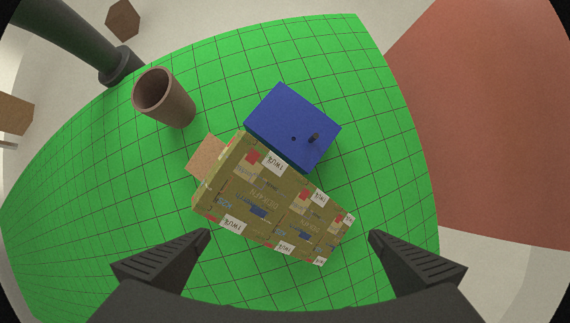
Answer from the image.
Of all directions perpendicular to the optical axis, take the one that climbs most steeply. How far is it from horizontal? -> about 7°
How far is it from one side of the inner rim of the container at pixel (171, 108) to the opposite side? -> about 0.050 meters
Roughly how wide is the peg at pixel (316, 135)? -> about 0.007 meters
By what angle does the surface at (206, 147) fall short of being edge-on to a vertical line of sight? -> about 90°
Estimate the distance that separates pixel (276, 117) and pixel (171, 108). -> about 0.124 meters
